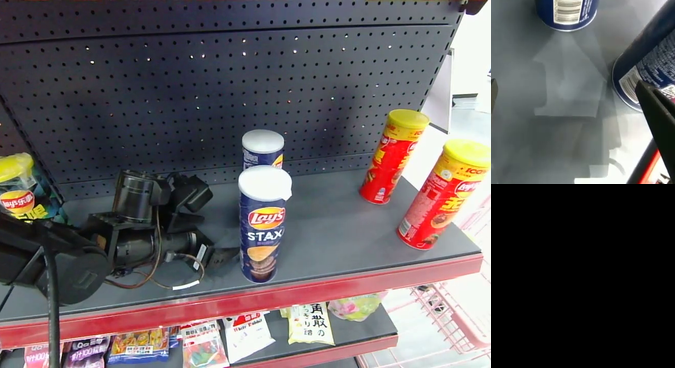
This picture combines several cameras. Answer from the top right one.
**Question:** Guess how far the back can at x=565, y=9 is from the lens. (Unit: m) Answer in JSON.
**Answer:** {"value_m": 0.156}

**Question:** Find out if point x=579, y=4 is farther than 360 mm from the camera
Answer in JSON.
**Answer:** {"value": false}

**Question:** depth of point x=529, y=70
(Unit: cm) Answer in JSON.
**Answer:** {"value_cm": 16.9}

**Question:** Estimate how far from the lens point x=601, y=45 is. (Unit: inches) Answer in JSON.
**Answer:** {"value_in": 7.3}

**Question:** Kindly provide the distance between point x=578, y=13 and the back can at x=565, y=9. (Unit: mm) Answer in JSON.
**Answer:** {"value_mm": 13}

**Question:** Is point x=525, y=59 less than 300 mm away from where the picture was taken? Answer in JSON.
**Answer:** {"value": true}

